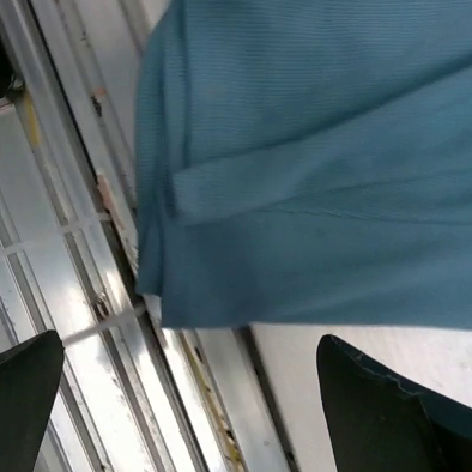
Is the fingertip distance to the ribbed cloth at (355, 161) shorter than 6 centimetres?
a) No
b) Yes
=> a
